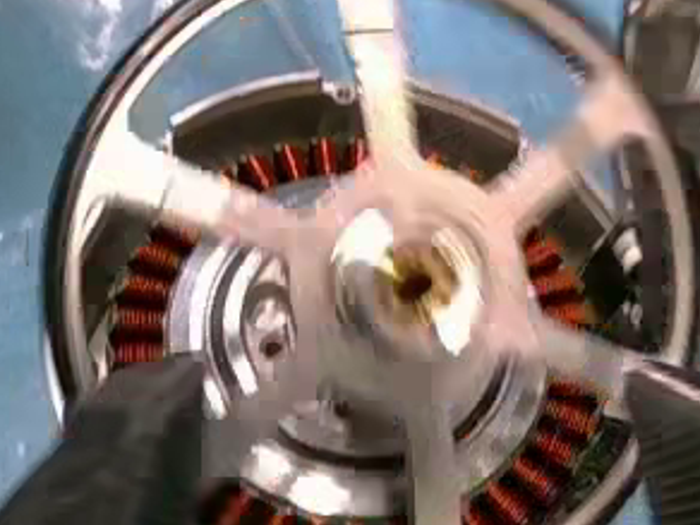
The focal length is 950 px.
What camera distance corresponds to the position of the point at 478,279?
11.6cm

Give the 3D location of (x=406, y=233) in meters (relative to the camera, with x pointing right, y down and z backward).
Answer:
(0.007, -0.003, -0.115)

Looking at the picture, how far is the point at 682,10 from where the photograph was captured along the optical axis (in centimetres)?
13.9

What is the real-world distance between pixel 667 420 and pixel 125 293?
6.9 cm

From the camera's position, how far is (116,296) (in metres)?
0.123

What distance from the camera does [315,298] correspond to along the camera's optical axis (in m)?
0.115

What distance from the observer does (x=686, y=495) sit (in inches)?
3.53

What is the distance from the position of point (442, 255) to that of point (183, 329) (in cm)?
3.6

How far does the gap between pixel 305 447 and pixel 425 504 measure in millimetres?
17

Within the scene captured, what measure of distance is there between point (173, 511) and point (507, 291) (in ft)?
0.175

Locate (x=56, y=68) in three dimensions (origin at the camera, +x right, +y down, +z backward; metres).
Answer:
(-0.067, -0.044, -0.214)

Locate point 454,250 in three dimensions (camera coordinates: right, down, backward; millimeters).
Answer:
(12, -1, -116)

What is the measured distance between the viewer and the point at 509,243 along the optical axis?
11.9 centimetres

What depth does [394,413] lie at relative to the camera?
0.119m

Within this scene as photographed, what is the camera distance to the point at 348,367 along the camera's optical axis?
11.7 centimetres

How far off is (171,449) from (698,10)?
101 mm

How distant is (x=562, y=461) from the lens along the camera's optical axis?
12.5 centimetres
